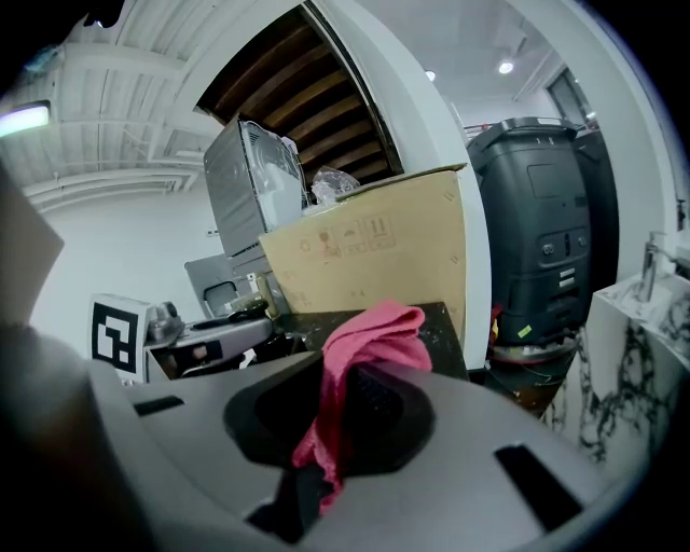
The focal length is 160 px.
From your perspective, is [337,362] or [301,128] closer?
[337,362]

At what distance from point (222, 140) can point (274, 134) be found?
0.365 m

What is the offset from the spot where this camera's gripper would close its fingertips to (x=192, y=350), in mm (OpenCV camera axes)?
(-125, 18, 6)

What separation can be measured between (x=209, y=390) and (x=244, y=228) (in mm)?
1006

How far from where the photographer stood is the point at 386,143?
1.553m

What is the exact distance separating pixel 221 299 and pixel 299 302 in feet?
6.749

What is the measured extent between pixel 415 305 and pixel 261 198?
884 millimetres

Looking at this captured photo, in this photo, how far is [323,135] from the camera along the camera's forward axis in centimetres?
147.8

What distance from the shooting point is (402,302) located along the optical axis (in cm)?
35.7

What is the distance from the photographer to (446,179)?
0.227m

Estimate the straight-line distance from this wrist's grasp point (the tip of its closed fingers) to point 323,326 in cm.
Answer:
28.6

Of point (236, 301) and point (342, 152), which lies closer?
point (236, 301)

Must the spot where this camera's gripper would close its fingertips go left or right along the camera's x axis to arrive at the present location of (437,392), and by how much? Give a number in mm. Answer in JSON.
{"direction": "right", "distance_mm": 47}

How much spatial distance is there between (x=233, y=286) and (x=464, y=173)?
8.663 ft

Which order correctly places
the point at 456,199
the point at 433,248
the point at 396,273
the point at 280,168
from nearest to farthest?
the point at 456,199 < the point at 433,248 < the point at 396,273 < the point at 280,168

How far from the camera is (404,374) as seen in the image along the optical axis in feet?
0.226

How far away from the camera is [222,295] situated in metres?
1.974

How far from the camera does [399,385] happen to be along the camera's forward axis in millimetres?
61

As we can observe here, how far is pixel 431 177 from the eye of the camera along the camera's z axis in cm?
23.4

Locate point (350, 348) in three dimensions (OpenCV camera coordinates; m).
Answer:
(0.009, 0.045, 0.094)

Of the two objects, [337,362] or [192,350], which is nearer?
[337,362]

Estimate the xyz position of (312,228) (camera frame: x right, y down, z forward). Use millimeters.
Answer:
(-55, -106, 363)

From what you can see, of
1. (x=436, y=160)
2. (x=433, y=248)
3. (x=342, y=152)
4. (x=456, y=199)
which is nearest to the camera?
(x=456, y=199)

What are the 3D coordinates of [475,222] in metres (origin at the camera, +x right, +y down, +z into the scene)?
(0.419, -0.155, 0.387)

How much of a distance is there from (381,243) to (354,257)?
0.067 meters

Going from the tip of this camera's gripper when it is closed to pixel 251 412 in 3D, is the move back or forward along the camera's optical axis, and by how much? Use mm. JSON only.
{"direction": "back", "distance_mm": 66}

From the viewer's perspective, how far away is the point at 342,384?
0.295ft
